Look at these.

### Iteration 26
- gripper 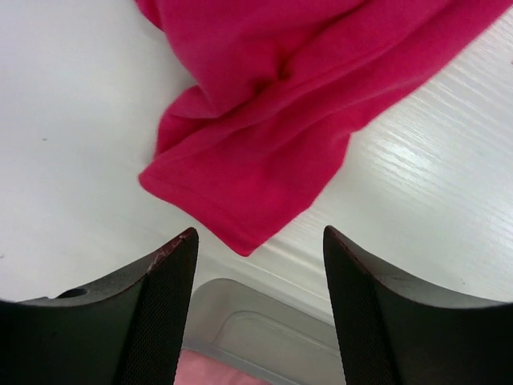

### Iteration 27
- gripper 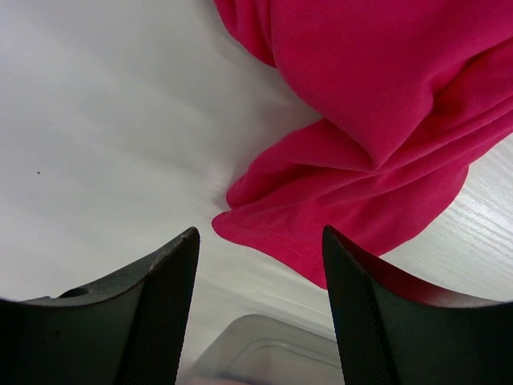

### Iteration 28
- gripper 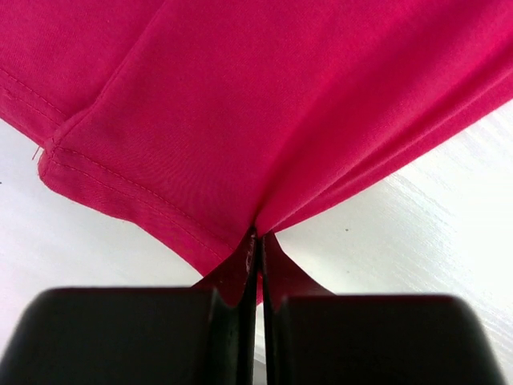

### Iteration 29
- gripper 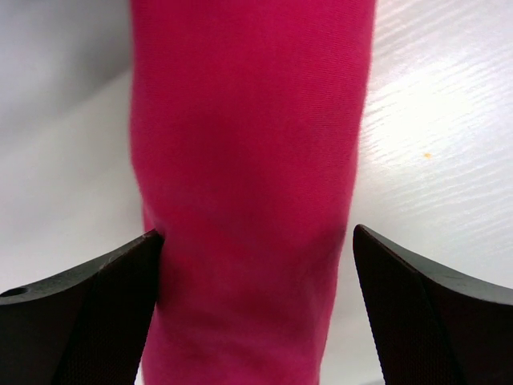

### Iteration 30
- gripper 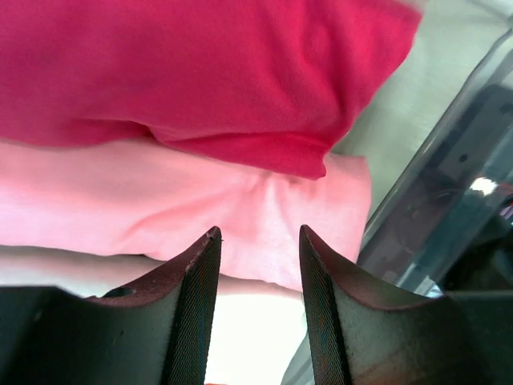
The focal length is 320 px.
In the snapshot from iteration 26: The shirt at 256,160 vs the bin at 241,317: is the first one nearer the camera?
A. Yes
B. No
A
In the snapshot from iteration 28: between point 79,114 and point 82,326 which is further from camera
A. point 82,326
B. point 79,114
B
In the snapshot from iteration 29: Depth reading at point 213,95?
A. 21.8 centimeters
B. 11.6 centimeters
B
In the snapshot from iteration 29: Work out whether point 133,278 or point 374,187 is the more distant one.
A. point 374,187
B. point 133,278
A
